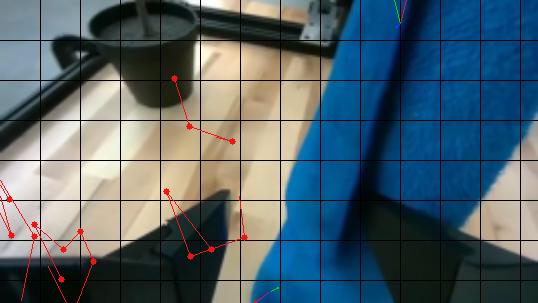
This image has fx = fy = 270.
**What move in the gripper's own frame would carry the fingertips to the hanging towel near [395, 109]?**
0.033 metres to the right, 0.038 metres up, 0.003 metres back

